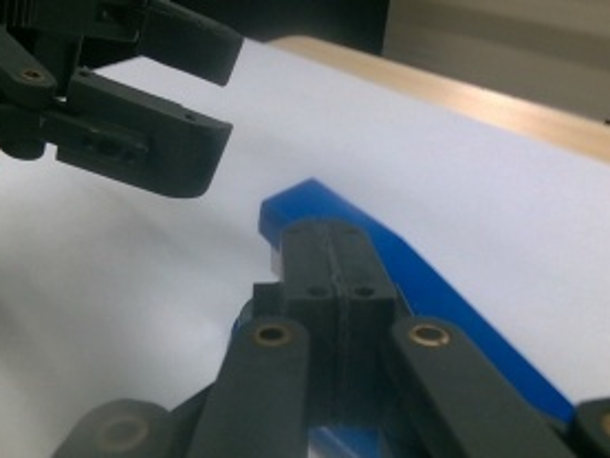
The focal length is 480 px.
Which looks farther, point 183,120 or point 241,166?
point 241,166

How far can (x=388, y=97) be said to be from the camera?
356 mm

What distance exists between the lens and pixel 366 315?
71 mm

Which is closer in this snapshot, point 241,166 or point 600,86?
point 241,166

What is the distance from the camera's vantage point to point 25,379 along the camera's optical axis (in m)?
0.166

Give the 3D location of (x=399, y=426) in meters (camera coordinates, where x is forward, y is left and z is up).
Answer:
(0.069, -0.013, -0.028)

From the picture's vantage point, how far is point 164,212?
0.808ft

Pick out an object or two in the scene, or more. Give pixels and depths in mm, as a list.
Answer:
- stapler (450, 296): 129 mm

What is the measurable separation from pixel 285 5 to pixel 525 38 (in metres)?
0.725

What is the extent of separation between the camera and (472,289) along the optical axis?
0.662 feet

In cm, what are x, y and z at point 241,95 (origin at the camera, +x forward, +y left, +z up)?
(36.4, 4.9, 10.2)

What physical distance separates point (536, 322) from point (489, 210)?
73 millimetres

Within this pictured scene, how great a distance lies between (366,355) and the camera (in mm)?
73

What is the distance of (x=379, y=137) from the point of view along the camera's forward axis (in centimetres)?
30.7

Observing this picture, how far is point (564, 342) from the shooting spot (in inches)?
7.09

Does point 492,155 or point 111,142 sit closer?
point 111,142

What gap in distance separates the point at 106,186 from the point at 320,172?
12.3cm

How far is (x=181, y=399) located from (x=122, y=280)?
0.228ft
